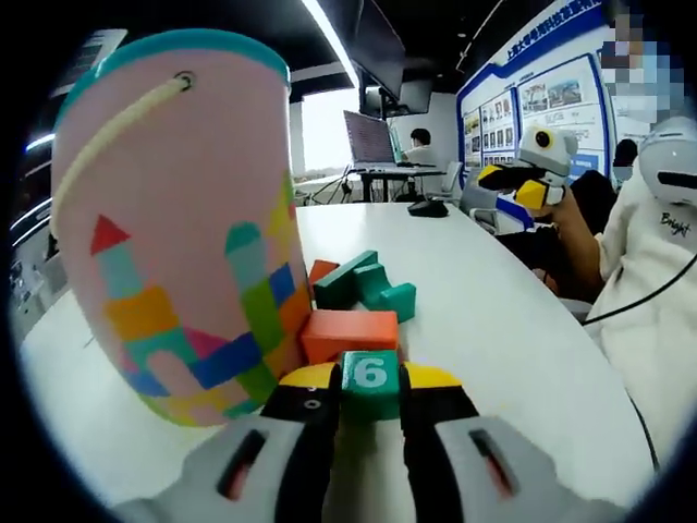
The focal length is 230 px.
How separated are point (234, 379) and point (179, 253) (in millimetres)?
71

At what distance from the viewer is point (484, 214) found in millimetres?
1494

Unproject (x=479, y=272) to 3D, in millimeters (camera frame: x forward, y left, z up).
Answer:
(260, -144, -11)

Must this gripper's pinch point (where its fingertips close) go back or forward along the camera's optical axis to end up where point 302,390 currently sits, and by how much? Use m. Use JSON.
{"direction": "back", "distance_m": 0.043}

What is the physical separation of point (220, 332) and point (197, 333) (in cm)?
1.2

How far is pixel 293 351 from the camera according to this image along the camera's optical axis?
131 millimetres

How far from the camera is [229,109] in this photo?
65 mm

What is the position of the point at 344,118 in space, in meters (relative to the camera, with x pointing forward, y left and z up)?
(0.724, 0.072, 0.540)

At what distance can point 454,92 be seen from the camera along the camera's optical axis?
129.36 inches

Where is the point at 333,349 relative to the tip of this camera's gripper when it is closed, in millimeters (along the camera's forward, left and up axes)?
(11, 16, -3)

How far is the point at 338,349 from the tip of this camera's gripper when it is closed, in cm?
1.8

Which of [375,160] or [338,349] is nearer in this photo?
[338,349]

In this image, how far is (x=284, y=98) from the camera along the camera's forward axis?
103 millimetres

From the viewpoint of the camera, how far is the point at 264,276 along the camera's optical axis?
10.5 centimetres

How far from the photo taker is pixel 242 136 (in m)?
0.08

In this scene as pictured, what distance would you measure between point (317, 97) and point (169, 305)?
5.10m

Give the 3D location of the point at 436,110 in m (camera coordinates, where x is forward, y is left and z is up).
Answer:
(3.528, -1.387, 2.950)

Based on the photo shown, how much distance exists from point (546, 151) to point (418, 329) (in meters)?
0.29

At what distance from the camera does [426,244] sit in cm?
35.4

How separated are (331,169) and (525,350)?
15.320 ft

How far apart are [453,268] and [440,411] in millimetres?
233

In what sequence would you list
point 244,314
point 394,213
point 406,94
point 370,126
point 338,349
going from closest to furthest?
point 244,314 → point 338,349 → point 394,213 → point 370,126 → point 406,94

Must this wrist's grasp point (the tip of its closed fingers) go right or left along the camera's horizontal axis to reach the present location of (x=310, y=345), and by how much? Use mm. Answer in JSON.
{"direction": "left", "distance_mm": 31}

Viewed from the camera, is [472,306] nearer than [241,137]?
No

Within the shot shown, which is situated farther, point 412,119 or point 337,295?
point 412,119

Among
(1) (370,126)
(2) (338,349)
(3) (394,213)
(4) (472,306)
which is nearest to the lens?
(2) (338,349)

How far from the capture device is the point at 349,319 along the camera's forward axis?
5.84 inches
